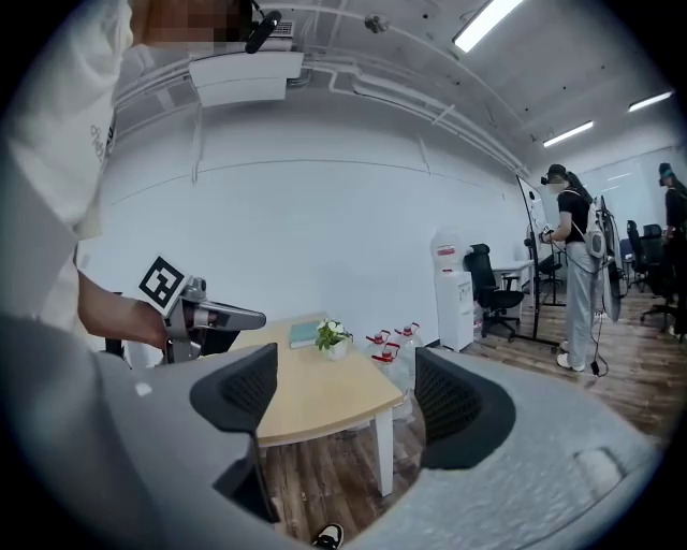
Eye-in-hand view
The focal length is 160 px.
Question: Taking depth into account, what's the distance between the surface at column 235, row 293 and the tiny potted plant near column 333, row 337? In mm, please. A rough figure will do. Don't use digits.
Answer: nine hundred eighty-one millimetres

Question: Taking depth into account, what's the distance between the surface at column 321, row 129 and the surface at column 399, row 286? In mm, please. A rough figure will do. Don't use digits.
Answer: one thousand seven hundred forty-eight millimetres

Question: Taking depth into account, what's the distance between the surface at column 290, row 283 and the surface at column 231, row 221? In mm, please. A rough figure will do. Don't use digits.
Answer: six hundred seventy-eight millimetres

Question: Taking depth into account, what's the distance between the surface at column 216, row 273 and the surface at column 390, row 283? In mm, please. A rough figure will do. Don't use digits.
Answer: one thousand four hundred sixty-one millimetres

Question: What's the distance from my viewpoint to the surface at column 231, row 221? In mm, please. A rough figure will do. Don't use digits.
Answer: one thousand ninety-four millimetres

